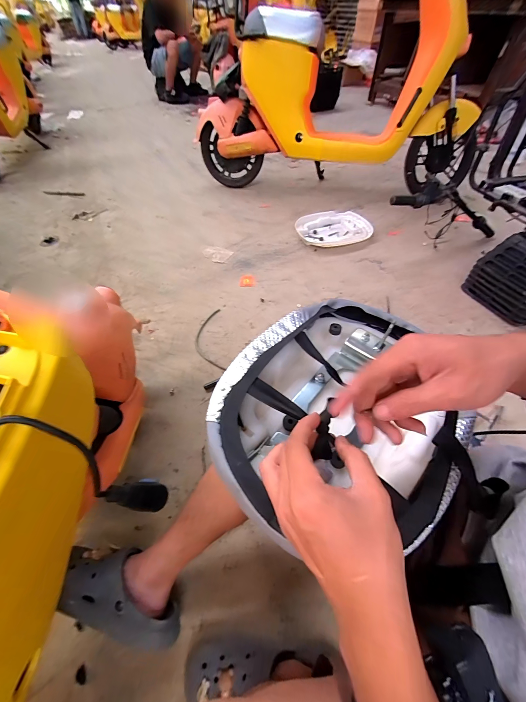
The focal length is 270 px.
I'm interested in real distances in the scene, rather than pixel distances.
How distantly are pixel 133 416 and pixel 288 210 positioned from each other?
1369 millimetres

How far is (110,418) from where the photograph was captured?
53.0 centimetres

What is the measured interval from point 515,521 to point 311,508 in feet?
0.643

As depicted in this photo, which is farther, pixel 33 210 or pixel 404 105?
pixel 33 210

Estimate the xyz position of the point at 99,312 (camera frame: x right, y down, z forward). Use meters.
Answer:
(-0.318, -0.075, 0.530)

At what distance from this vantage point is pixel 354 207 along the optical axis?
1.564 metres

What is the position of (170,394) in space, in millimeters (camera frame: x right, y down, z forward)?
(-275, 131, 815)

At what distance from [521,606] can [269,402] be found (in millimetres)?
256

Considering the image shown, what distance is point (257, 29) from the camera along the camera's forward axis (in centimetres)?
122.9

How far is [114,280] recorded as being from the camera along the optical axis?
45.43 inches

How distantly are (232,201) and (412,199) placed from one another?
0.965 m

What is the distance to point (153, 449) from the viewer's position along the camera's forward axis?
2.330 ft

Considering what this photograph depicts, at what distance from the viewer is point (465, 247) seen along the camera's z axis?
126.2cm

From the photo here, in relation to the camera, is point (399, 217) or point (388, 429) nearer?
point (388, 429)

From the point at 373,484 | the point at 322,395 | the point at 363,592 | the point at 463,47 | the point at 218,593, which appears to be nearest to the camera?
the point at 363,592

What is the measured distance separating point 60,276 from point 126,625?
1.154 metres

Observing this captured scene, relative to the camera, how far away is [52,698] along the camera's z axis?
0.460 m

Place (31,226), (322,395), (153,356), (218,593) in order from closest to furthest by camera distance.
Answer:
(322,395), (218,593), (153,356), (31,226)

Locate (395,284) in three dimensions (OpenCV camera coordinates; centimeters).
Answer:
(53.6, -26.7, 110.2)

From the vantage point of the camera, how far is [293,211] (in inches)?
58.96

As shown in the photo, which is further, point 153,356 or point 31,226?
point 31,226

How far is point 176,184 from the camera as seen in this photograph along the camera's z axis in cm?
169.6

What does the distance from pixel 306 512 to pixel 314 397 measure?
0.199m
